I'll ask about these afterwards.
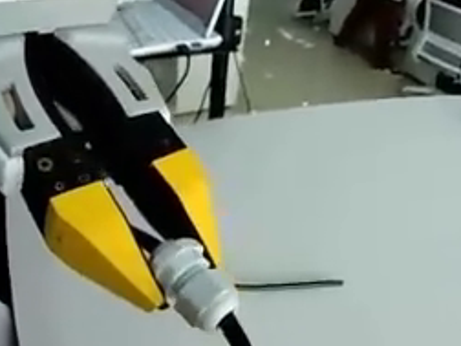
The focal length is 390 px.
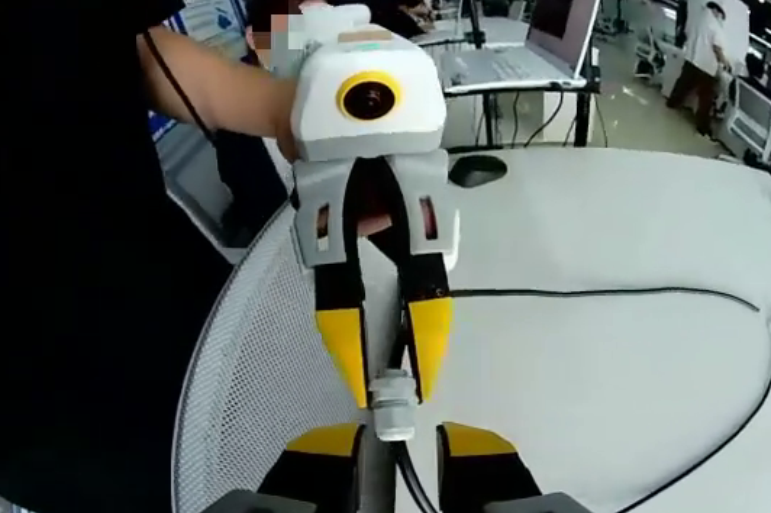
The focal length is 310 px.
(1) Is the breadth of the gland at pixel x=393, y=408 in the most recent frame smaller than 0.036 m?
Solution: yes
